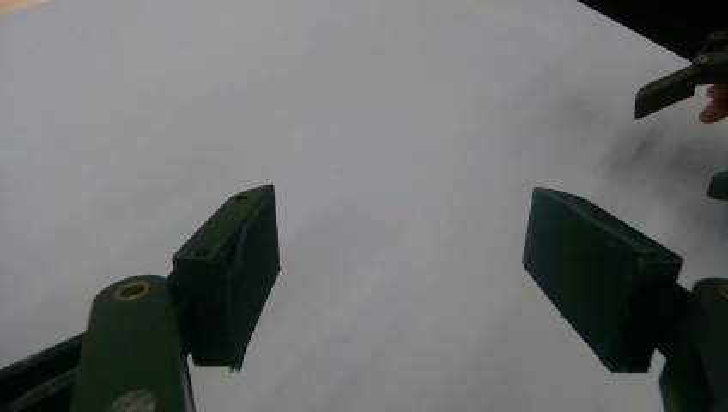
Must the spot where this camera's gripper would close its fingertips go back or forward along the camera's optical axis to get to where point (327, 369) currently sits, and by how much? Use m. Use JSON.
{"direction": "forward", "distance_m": 0.066}

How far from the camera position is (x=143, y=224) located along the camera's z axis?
0.651 ft

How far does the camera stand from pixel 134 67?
256 millimetres

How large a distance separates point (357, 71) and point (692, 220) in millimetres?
279

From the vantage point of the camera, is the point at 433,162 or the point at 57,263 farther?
the point at 433,162

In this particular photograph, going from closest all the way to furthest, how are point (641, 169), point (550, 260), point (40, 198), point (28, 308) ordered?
point (550, 260)
point (28, 308)
point (40, 198)
point (641, 169)

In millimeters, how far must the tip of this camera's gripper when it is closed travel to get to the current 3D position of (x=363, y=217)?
115

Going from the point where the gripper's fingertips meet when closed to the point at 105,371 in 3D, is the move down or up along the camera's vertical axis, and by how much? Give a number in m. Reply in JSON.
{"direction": "down", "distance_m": 0.020}

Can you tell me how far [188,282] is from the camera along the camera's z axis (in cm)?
6.8

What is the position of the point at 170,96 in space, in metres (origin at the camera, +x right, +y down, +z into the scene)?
(-0.130, -0.073, 0.248)

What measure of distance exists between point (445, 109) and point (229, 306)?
259 mm

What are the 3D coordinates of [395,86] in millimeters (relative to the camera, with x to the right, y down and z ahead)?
(25, -95, 296)

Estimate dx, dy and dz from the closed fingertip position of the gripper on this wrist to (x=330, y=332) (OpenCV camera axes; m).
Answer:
(-0.027, 0.061, 0.075)

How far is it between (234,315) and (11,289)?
17.0 cm

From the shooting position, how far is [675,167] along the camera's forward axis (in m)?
0.307

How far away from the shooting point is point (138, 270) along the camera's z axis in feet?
0.607

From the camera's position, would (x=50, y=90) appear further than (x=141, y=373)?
Yes

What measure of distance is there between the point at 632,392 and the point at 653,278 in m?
0.182

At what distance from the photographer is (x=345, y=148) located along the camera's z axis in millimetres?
253

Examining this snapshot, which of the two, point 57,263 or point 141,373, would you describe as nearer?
point 141,373

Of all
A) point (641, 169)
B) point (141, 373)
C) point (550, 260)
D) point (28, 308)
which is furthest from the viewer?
point (641, 169)

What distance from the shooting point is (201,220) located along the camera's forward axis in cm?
20.6

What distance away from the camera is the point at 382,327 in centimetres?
19.3

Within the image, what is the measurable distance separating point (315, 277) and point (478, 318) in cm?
9.2

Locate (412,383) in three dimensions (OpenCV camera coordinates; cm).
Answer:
(2.4, 8.6, 18.1)

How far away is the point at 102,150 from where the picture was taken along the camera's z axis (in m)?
0.218

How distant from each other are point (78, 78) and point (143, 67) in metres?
0.039
